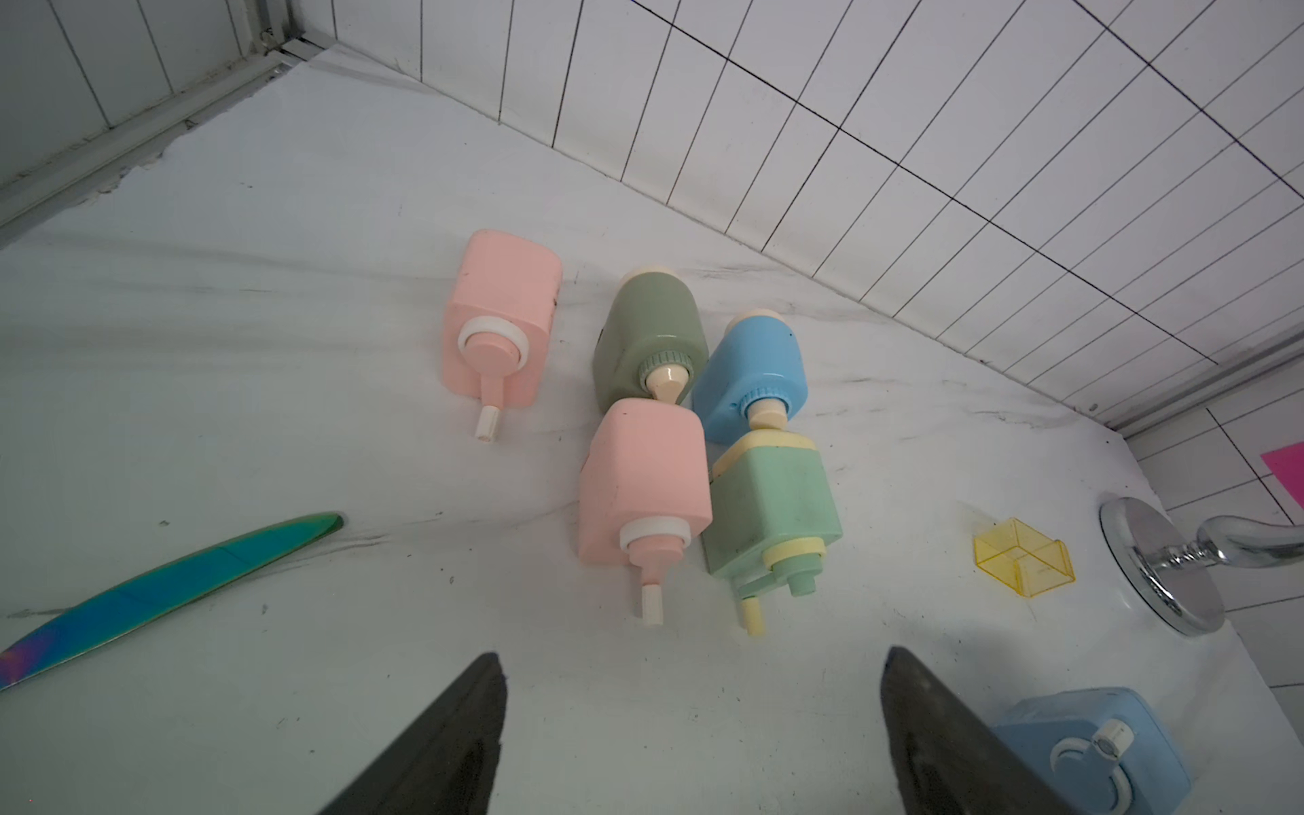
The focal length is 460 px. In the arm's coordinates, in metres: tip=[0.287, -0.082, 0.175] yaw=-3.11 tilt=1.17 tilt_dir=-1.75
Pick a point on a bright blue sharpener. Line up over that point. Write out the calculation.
Bright blue sharpener: pixel (749, 388)
Where the gripper would land: (521, 730)
Offset right in the picture ≈ 0.098 m
Offset up in the picture ≈ 0.174 m
Picture right, in the arm's axes = (cos(yaw), sin(yaw)) = (cos(-3.11), sin(-3.11)) = (-1.000, -0.032)
Picture up, in the arm's axes = (-sin(yaw), cos(yaw)) = (0.032, -1.000)
Move = offset right × picture right + offset up × picture up = 0.098 × (-1.000, -0.032) + 0.174 × (0.032, -1.000) = (-0.092, -0.177) m
Target = tip + move = (0.287, -0.082) + (-0.092, -0.177) = (0.195, -0.259) m
Distance to move = √((-0.092)² + (-0.177)²) = 0.199 m
Lined up to begin with (within 0.02 m)? 0.199 ≥ 0.02, so no
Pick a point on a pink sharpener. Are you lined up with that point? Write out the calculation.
Pink sharpener: pixel (500, 310)
Where the gripper would land: (521, 730)
Offset right in the picture ≈ -0.058 m
Offset up in the picture ≈ 0.163 m
Picture right, in the arm's axes = (cos(yaw), sin(yaw)) = (cos(-3.11), sin(-3.11)) = (-1.000, -0.032)
Picture up, in the arm's axes = (-sin(yaw), cos(yaw)) = (0.032, -1.000)
Move = offset right × picture right + offset up × picture up = -0.058 × (-1.000, -0.032) + 0.163 × (0.032, -1.000) = (0.063, -0.161) m
Target = tip + move = (0.287, -0.082) + (0.063, -0.161) = (0.350, -0.243) m
Distance to move = √(0.063² + (-0.161)²) = 0.173 m
Lined up (within 0.02 m)? 0.173 ≥ 0.02, so no
